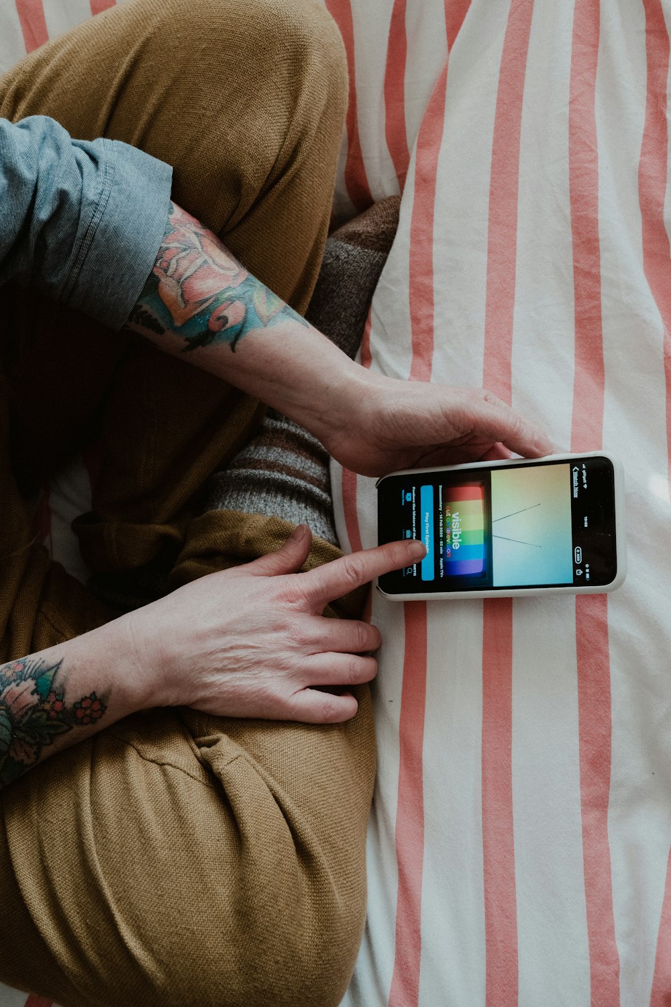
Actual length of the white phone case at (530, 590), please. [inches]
It's 5.9 in long.

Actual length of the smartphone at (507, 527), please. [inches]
It's 5.8 in long.

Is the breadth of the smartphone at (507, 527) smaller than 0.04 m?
No.

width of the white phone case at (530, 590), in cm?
That'd be about 8.0 cm.

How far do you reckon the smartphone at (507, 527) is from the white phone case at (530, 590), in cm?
4.1 cm

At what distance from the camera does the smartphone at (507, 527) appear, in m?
Its depth is about 0.707 m.

